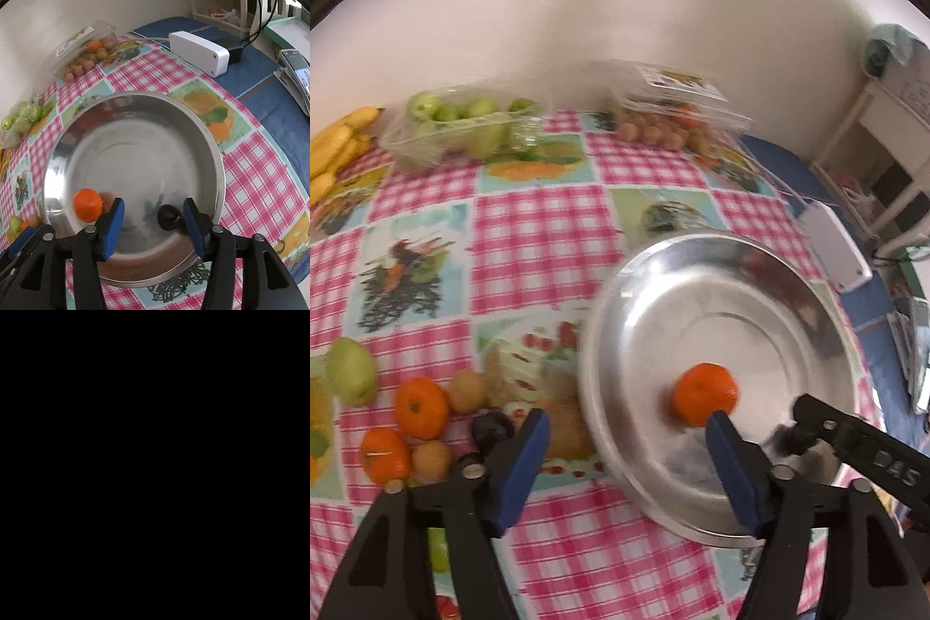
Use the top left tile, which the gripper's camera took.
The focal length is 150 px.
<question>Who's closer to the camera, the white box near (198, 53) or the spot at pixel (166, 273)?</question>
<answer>The spot at pixel (166, 273).</answer>
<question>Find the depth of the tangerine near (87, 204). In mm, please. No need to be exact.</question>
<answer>144 millimeters.</answer>
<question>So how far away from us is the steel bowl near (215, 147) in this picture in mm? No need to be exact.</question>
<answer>129 millimeters.</answer>
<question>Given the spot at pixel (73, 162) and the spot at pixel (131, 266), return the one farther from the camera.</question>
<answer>The spot at pixel (73, 162).</answer>
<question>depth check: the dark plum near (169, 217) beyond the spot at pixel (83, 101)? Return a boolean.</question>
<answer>False</answer>
